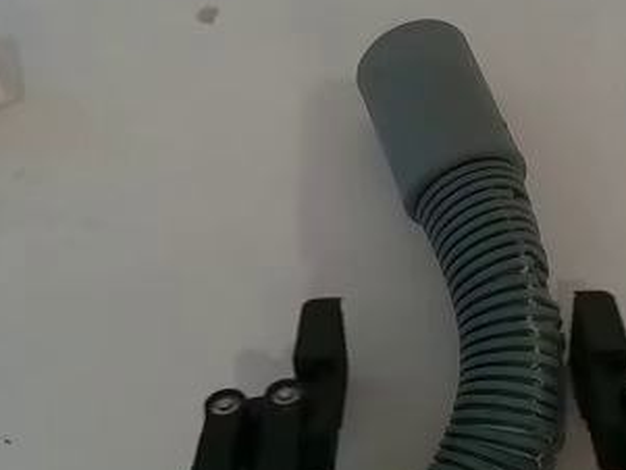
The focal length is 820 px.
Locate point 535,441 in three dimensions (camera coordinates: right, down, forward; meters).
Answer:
(0.042, 0.040, 0.152)

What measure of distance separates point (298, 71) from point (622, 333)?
116 mm

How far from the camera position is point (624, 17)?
0.698 ft

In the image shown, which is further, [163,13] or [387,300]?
[163,13]

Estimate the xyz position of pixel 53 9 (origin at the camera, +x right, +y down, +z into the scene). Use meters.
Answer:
(-0.078, -0.069, 0.260)

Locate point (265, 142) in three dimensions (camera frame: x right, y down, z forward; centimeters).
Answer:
(-1.2, -2.4, 21.6)

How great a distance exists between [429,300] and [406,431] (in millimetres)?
30

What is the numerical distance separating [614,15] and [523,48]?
2.7 centimetres

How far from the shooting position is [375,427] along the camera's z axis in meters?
0.17

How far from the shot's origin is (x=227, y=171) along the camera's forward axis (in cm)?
21.4

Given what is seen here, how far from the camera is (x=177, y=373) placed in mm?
186

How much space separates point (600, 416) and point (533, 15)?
0.394ft

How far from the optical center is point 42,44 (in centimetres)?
25.3

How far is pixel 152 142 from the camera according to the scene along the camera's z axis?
0.735 feet

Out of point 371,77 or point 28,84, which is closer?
point 371,77

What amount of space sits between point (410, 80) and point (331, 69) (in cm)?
5.2

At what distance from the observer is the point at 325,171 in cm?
20.7

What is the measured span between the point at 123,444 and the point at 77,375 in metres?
0.02

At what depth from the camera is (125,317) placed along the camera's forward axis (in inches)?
7.75

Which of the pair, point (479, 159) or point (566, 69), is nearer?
point (479, 159)

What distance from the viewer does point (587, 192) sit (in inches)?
7.34
